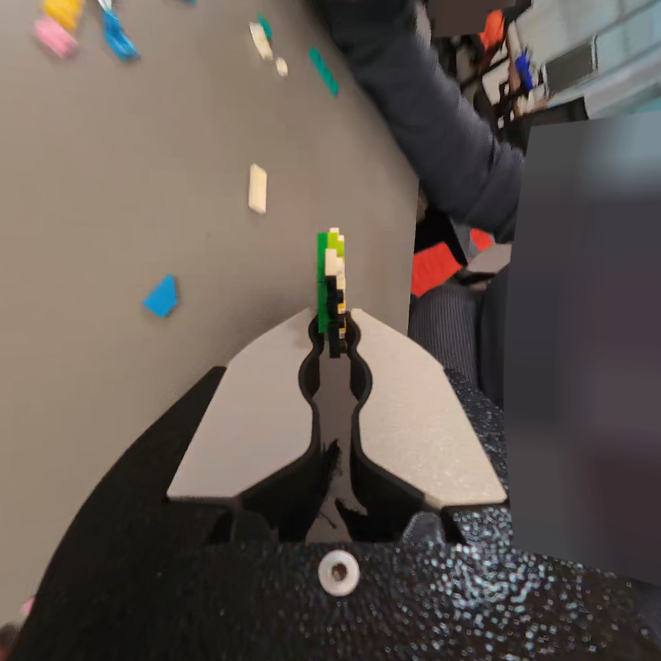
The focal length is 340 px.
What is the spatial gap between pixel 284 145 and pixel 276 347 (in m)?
0.158

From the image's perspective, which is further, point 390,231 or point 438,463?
point 390,231

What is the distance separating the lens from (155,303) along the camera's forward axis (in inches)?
4.85

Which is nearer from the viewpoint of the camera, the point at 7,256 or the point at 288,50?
the point at 7,256

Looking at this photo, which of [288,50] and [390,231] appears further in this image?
[390,231]

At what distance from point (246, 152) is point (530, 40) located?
692.3cm

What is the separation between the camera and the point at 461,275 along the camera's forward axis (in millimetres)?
2486

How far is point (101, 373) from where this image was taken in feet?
0.355

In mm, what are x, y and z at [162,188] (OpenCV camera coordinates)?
(-67, -57, 139)

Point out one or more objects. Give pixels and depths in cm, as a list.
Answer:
- grey table [61, 194]: 11.1 cm

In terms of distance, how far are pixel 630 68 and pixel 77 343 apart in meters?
7.435

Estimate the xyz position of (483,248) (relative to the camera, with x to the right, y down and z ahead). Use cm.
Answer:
(72.9, -38.4, 160.3)

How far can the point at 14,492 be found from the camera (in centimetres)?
8.7

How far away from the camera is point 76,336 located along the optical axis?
0.105m

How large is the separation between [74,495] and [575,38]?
283.72 inches

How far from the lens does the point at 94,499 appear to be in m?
0.062

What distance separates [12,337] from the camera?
0.309 ft

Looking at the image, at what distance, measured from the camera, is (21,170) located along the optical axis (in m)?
0.104
